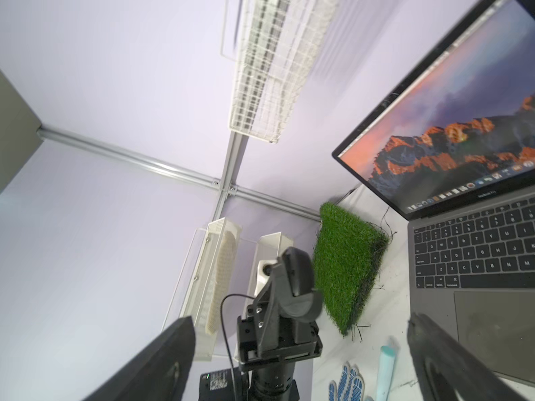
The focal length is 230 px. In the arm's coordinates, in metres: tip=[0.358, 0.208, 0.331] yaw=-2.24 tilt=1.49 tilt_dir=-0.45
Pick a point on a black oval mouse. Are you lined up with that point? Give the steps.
Black oval mouse: pixel (295, 270)
Where the gripper would land, going straight down: right of the picture
Error right in the picture: about -0.076 m
Error up in the picture: about 0.078 m
Picture right, in the arm's axes = (cos(yaw), sin(yaw)) = (cos(-2.24), sin(-2.24)) = (-0.620, -0.784)
Picture up, in the arm's axes = (-sin(yaw), cos(yaw)) = (0.784, -0.620)
Move = error right * picture right + error up * picture up = -0.076 * (-0.620, -0.784) + 0.078 * (0.784, -0.620) = (0.108, 0.011) m
New position = tip + move = (0.358, 0.208) + (0.108, 0.011) = (0.466, 0.219) m
Distance to move = sqrt(0.108^2 + 0.011^2) = 0.109 m
Lined up (within 0.02 m)? 0.109 >= 0.02, so no
